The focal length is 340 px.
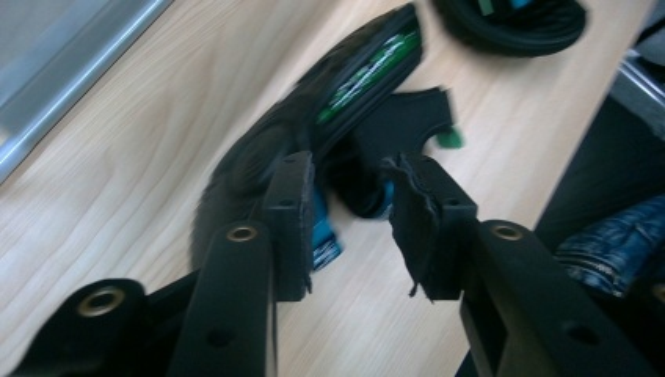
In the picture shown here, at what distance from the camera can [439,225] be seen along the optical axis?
82mm

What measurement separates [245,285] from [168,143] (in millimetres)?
176

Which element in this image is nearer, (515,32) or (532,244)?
(532,244)

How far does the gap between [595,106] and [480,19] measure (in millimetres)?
127

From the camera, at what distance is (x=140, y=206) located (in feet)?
0.659

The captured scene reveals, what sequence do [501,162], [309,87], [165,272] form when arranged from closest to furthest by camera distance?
[309,87] < [165,272] < [501,162]

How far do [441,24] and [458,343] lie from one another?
0.230 m

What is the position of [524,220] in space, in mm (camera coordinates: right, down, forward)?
(139, 23, 246)

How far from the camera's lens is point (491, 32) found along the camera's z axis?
9.22 inches

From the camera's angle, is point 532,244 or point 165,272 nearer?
point 532,244

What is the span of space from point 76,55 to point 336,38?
16.5 centimetres

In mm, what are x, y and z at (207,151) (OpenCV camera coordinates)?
(-78, -23, 213)

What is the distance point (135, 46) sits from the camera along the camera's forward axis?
0.703 feet

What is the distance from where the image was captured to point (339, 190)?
0.210 m

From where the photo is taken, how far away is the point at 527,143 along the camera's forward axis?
0.256m

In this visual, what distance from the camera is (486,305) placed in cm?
7.4

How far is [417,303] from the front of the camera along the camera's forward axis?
0.222 meters
